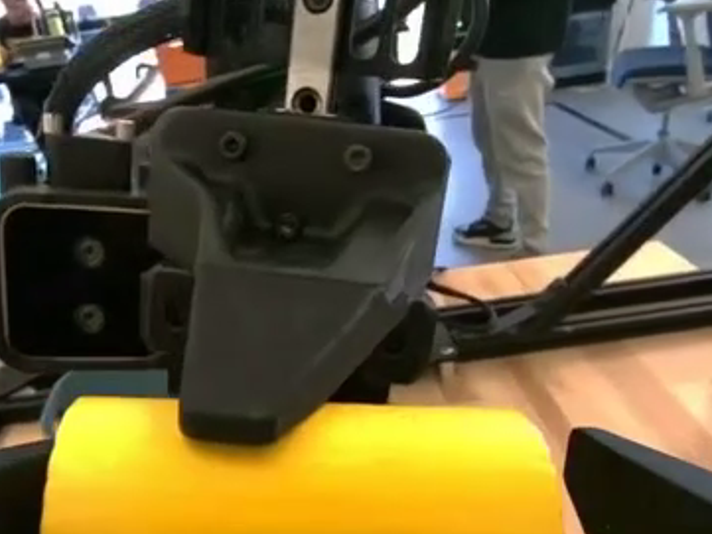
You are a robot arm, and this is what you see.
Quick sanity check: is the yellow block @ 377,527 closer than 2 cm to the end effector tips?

No.

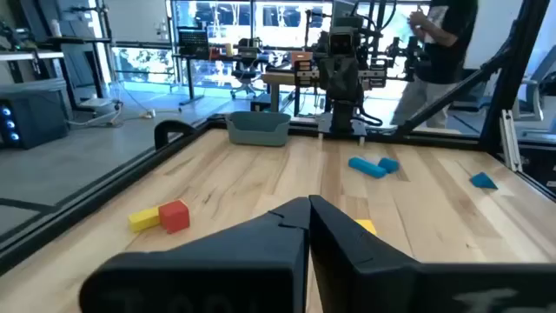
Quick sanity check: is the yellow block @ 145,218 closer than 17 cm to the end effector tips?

No.

